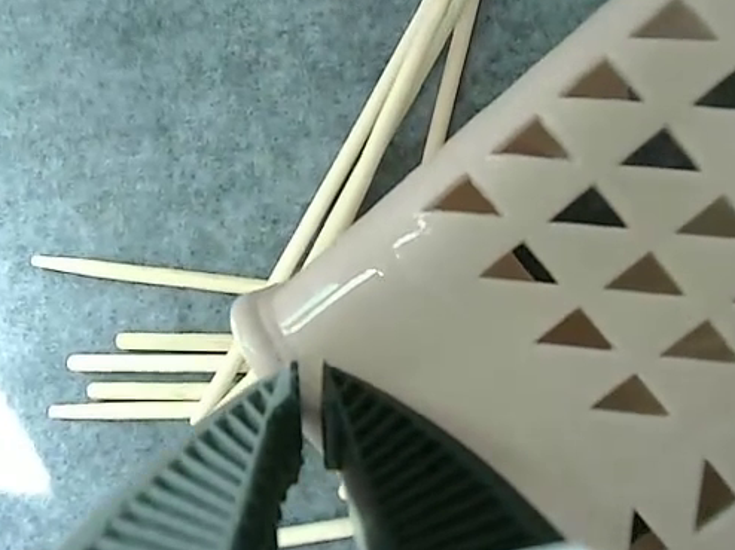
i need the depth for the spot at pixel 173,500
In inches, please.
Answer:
4.0
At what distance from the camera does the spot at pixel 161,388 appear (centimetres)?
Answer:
19.7
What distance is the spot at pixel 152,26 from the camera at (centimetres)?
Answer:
19.9
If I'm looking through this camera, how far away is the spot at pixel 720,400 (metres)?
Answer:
0.138
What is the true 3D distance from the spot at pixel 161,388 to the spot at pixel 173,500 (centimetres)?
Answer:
9.9
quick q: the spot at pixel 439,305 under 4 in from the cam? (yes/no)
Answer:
No
